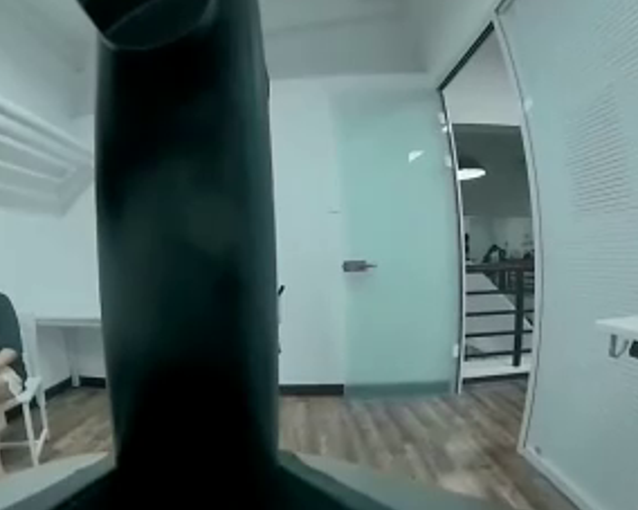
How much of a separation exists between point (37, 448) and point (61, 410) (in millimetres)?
812

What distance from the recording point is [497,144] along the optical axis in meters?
3.002

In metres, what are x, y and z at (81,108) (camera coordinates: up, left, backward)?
(1.520, 2.181, -2.641)

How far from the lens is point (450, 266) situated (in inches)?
108.19

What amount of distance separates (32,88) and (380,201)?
304.1 centimetres

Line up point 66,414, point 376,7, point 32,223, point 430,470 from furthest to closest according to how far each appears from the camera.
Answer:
point 376,7
point 32,223
point 66,414
point 430,470

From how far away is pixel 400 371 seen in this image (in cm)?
272.0

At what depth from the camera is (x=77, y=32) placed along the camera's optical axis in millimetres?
2398

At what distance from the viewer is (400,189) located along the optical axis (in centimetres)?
275.1

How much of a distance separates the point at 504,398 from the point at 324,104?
106.66 inches

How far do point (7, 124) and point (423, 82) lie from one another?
10.379ft

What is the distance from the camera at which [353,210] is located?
107.45 inches

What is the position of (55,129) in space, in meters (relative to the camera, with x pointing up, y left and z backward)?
(0.939, 1.727, -1.796)

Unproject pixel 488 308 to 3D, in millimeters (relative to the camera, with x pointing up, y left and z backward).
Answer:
(-453, -1547, -3129)

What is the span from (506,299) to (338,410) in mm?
1860

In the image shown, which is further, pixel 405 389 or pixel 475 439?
pixel 405 389

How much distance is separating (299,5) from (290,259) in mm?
2341

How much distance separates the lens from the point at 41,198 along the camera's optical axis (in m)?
2.255

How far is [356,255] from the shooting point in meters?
2.721

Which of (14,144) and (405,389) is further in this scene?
(405,389)

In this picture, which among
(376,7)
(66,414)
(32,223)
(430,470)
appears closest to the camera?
(430,470)

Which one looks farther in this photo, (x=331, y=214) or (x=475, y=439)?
(x=331, y=214)

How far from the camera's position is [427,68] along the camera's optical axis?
2.905 m
